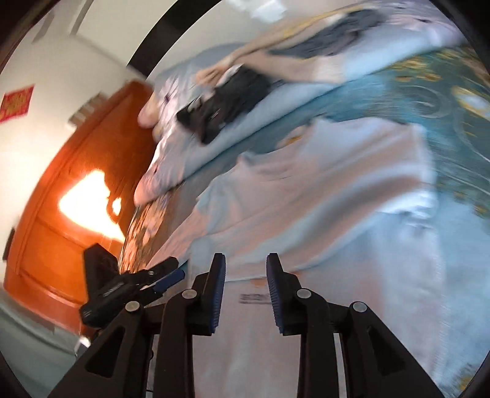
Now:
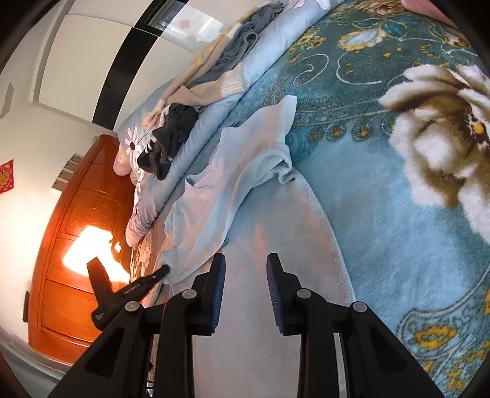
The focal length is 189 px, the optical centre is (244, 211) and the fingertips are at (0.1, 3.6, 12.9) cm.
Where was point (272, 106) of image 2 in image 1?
[390, 123]
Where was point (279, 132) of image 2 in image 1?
[421, 169]
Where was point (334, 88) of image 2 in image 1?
[456, 142]
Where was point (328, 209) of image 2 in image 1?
[449, 273]
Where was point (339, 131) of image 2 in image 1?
[463, 194]
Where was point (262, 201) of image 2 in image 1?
[379, 235]
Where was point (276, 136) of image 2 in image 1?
[419, 173]
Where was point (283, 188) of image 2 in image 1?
[409, 230]
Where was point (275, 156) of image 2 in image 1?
[415, 194]
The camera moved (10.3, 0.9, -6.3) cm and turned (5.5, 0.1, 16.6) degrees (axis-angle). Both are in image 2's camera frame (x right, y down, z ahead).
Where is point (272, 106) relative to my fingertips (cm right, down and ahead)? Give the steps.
Same point in image 1: (390, 123)
Lens distortion: too large to triangulate
Depth ≈ 23.4 cm
Right of the camera ≈ 3.9 cm
Down from the camera ≈ -14.8 cm
From the fingertips = (right, down, depth) − fingertips = (3.9, -14.8, 23.4) − (0.1, 3.6, 12.9) = (3.8, -18.4, 10.5) cm
If I closed now, would that point be between the fingertips? no
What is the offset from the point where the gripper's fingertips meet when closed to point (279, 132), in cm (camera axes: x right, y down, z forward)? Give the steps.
Same point in image 1: (421, 169)
Lens distortion: too large to triangulate
Depth ≈ 18.5 cm
Right of the camera ≈ 3.7 cm
Down from the camera ≈ -8.4 cm
From the fingertips = (right, down, depth) − fingertips = (3.7, -8.4, 18.5) − (0.1, 3.6, 12.9) = (3.6, -12.0, 5.6) cm
If I closed now, would that point be between the fingertips? no
